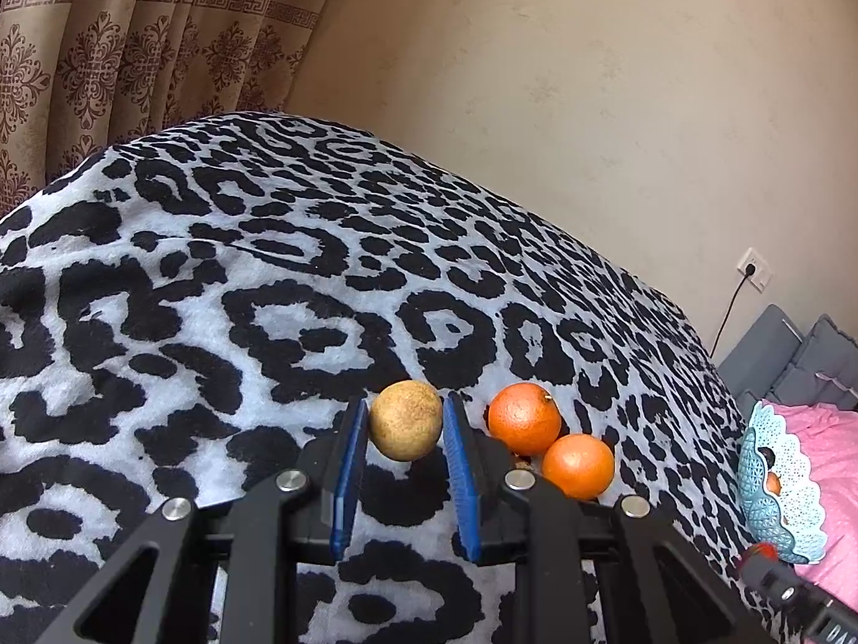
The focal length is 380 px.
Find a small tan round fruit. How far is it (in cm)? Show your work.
Pixel: (407, 416)
Edges: (405, 380), (405, 460)
Size in pixels = 460 - 380 = 80 px
Real size ≈ 2.7 cm
Depth = focal length × real size / size in pixels = 380 × 2.7 / 80 = 12.8 cm
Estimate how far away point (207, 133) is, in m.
0.282
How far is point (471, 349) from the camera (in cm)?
23.8
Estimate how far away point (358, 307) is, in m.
0.218
